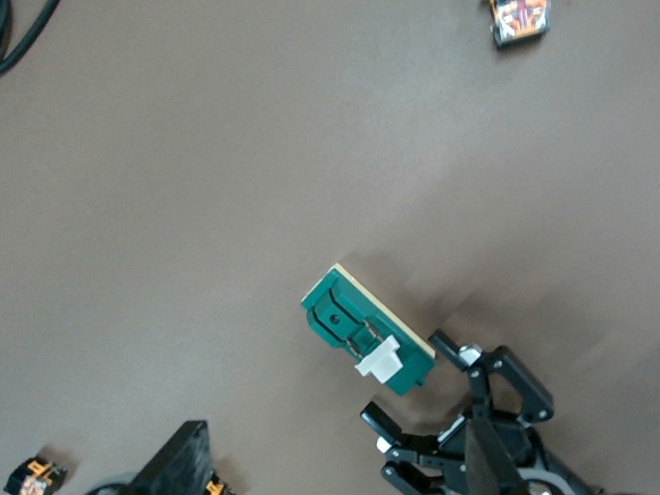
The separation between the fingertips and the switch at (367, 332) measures 199 millimeters.
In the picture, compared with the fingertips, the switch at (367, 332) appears higher.
